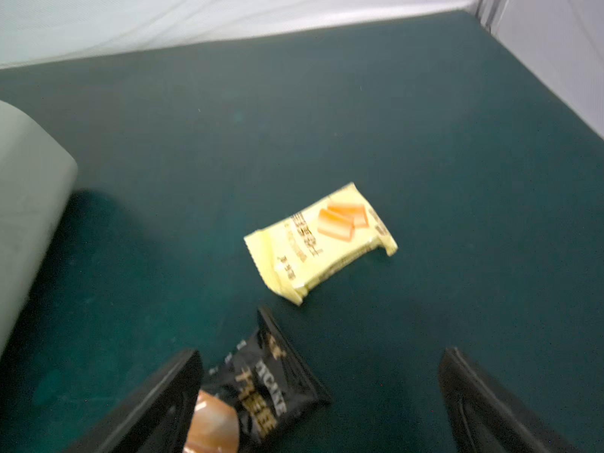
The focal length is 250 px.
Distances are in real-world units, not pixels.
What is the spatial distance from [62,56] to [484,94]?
578mm

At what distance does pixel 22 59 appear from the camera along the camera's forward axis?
39.0 centimetres

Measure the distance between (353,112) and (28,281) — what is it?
26.9 cm

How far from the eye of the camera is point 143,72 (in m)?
0.336

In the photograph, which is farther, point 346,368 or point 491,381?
point 346,368

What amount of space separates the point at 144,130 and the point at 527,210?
1.118 feet

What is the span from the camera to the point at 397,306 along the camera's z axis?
0.145 m

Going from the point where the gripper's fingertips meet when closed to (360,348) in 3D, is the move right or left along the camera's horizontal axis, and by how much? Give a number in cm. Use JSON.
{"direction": "right", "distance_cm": 2.4}

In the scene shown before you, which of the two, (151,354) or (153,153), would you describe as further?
(153,153)

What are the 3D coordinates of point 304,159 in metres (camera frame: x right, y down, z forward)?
(0.003, -0.054, 0.218)

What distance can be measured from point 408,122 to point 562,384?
201mm

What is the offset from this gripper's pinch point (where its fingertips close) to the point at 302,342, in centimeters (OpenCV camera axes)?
(-0.7, 0.9, 4.4)

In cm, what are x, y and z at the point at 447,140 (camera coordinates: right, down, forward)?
(12.7, -6.9, 21.8)

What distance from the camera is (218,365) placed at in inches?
5.36

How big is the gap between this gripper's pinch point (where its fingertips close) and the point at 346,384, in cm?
4.2

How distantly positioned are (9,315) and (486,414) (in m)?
0.217

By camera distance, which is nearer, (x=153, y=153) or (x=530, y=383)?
(x=530, y=383)

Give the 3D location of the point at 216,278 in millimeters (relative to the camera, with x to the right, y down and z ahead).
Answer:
(-54, 31, 164)

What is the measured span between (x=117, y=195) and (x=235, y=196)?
10.1 cm

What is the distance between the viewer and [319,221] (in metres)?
0.159

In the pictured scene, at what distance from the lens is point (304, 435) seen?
11.8 centimetres

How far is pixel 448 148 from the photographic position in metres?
0.212

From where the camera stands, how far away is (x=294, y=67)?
1.026ft

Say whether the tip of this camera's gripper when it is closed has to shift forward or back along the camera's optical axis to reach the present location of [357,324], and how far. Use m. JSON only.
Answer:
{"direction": "forward", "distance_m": 0.047}

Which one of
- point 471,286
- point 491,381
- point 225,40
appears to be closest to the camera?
point 491,381

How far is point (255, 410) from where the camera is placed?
0.348 ft

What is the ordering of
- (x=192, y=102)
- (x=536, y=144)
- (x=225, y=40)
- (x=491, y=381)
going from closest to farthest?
(x=491, y=381)
(x=536, y=144)
(x=192, y=102)
(x=225, y=40)
